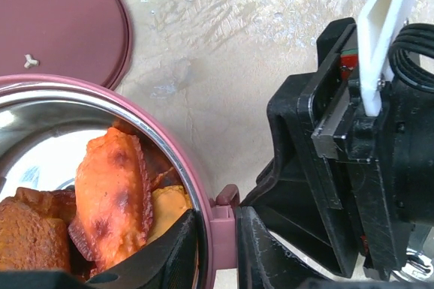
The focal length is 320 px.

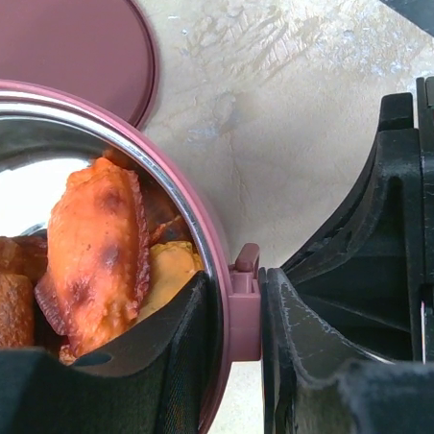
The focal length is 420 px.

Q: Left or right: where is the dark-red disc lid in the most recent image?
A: left
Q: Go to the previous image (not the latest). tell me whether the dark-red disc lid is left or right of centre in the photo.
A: left
